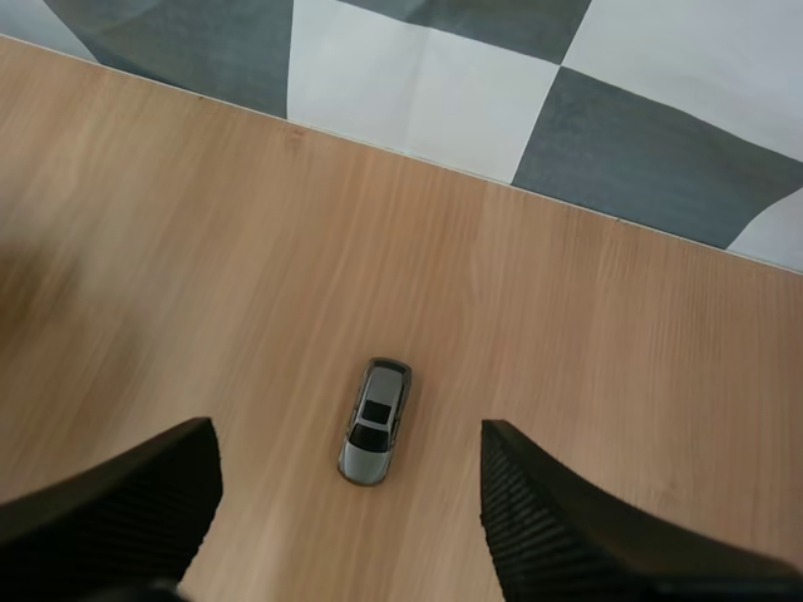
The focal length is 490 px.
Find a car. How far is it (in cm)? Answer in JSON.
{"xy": [372, 432], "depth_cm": 24.8}
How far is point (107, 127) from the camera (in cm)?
30.9
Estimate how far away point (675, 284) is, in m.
0.32
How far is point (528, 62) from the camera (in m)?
0.27
